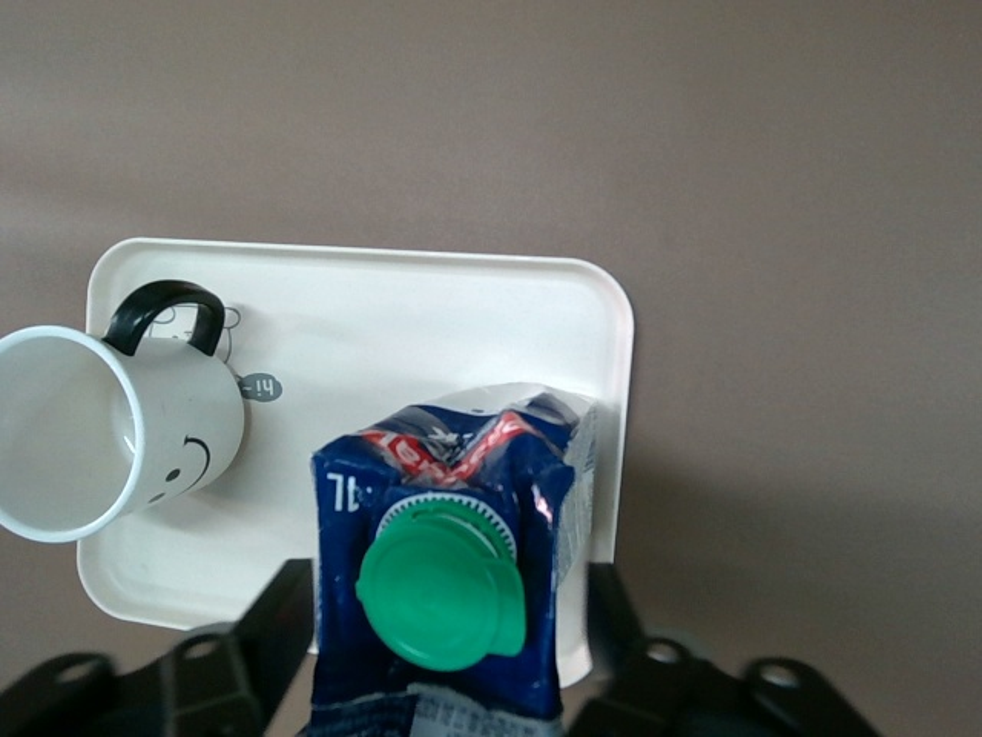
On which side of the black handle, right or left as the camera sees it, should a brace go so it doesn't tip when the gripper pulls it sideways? right
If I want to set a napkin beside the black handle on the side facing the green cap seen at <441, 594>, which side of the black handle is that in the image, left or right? right
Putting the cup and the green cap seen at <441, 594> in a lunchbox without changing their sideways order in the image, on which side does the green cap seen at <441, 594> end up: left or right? right
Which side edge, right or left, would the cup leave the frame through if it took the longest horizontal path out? right
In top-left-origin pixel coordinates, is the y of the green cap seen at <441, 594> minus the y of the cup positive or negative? positive
